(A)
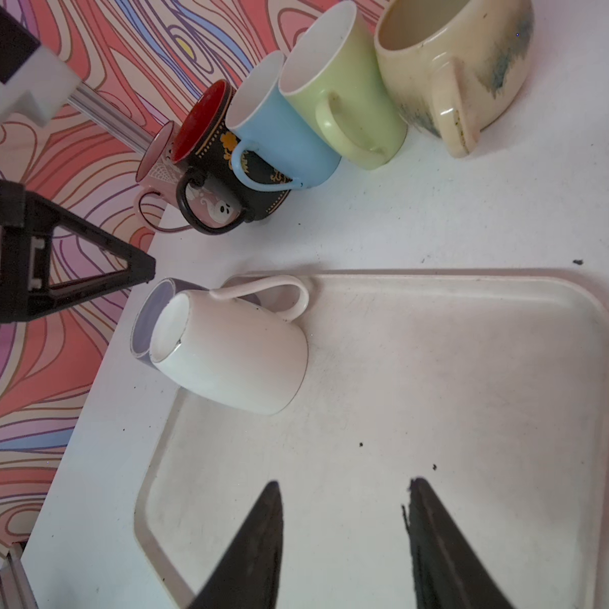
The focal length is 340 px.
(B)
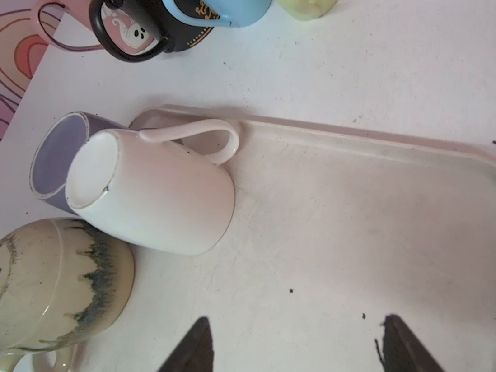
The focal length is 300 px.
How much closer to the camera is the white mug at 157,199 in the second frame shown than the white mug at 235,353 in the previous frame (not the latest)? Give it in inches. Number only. 1.6
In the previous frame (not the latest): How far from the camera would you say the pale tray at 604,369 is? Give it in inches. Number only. 6.4
